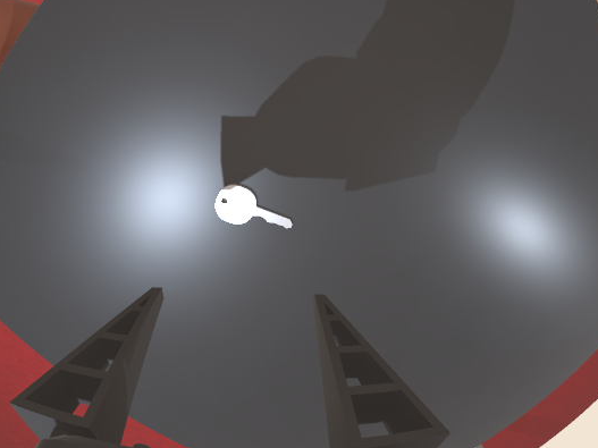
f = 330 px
Is the point at x=5, y=318 on the left or right of the gripper as seen in the photo? -> Left
What's the z-distance of the key from the camera? -> 22.1 centimetres
Is the point at x=185, y=26 right of the gripper or left of it? -> Left
What's the left-right separation from the fingertips to the point at x=395, y=0? -> 9.8 centimetres right
aligned with the key within 2.4 centimetres? -> Yes
